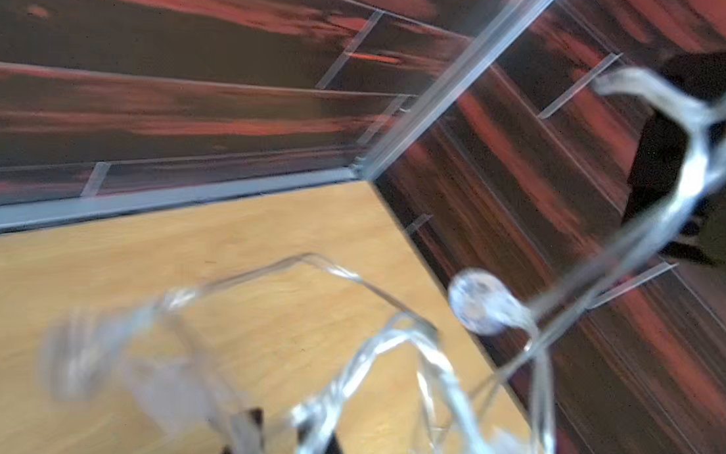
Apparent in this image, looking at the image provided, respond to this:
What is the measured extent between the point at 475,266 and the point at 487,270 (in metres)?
0.02

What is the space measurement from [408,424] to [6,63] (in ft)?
1.70

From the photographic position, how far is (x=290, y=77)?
1.477 feet

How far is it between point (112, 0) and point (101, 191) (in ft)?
0.71

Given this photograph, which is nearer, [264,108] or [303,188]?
[264,108]

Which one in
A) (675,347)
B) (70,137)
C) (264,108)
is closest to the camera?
(70,137)

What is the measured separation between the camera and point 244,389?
0.42 m

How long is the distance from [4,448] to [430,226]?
66.1 cm

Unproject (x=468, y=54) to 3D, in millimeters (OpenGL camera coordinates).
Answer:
(154, 247, -699)

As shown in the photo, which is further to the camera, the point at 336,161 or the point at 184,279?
the point at 336,161

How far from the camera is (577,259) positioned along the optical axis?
0.70 metres

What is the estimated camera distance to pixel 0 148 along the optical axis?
278 mm

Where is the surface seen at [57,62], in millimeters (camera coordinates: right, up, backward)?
(-202, 102, -252)

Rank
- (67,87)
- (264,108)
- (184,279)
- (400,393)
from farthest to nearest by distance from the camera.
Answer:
(400,393) > (264,108) > (184,279) > (67,87)

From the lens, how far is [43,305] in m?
0.32

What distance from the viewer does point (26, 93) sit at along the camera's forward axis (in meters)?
0.26

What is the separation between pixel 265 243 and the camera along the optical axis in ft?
1.79

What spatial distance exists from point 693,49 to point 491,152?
0.25m

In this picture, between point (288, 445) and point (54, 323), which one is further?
point (288, 445)

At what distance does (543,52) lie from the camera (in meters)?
0.67

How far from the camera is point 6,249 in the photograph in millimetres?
321

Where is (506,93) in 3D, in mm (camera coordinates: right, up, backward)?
(209, 190, -707)

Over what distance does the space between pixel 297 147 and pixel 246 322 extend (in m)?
0.25
